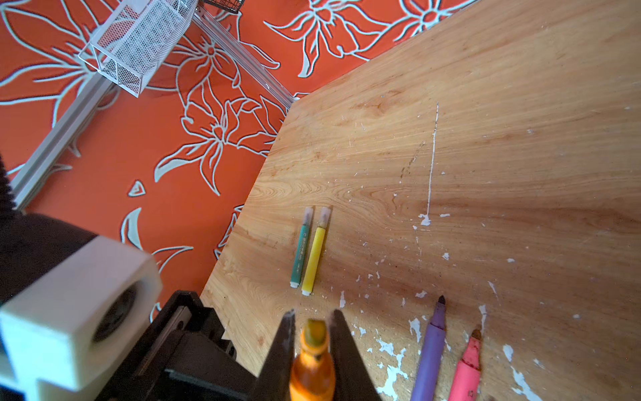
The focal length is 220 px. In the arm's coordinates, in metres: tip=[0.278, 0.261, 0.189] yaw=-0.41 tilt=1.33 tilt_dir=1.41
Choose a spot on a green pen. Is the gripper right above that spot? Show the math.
Green pen: at (300, 248)
Spot straight below the gripper: (310, 322)
Error right in the image ~ -0.182 m
Error up in the image ~ 0.174 m
Image right, in the arm's axes = (cos(yaw), sin(yaw)) = (cos(-0.41), sin(-0.41)) = (0.917, -0.399)
Image up, in the arm's axes = (-sin(yaw), cos(yaw)) = (0.399, 0.917)
Move = error right * image right + error up * image up = -0.182 * (0.917, -0.399) + 0.174 * (0.399, 0.917) = (-0.097, 0.232) m
Target = tip + move = (0.278, 0.261) + (-0.097, 0.232) = (0.181, 0.493) m
Length of the move = sqrt((-0.097)**2 + 0.232**2) = 0.251 m
Lined up (within 0.02 m)? 0.251 >= 0.02, so no
